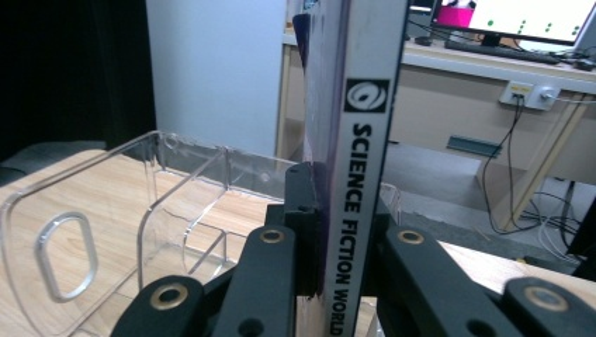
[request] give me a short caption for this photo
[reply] robot gripper holding a science fiction world magazine
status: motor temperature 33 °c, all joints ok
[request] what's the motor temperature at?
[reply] 33 °c
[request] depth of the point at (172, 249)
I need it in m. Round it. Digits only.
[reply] 0.23
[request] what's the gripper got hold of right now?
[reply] a magazine or thin book
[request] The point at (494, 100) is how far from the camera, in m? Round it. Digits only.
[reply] 1.19
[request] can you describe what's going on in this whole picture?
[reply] a dark gripper is holding a magazine or book upright over a light wooden table, with its printed spine facing the camera. a clear plastic organizer with compartments sits on the left. behind it there's a desk with a monitor and keyboard, plus some cables hanging down to the floor.
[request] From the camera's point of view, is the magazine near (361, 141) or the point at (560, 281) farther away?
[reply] point at (560, 281)
